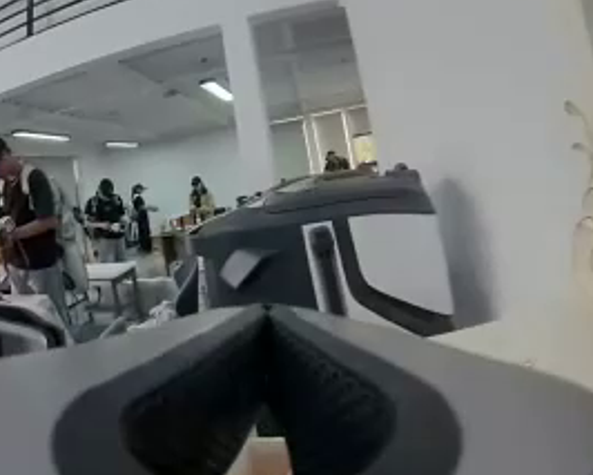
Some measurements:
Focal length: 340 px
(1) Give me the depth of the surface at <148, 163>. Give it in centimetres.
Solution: 513.4 centimetres
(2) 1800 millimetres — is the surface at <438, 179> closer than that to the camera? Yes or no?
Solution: yes
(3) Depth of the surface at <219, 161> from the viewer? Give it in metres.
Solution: 5.120 metres
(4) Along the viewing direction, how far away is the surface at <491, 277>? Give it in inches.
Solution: 34.9 inches
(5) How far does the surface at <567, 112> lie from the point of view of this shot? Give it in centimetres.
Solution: 42.0 centimetres
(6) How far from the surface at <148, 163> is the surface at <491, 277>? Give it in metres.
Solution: 5.341 metres
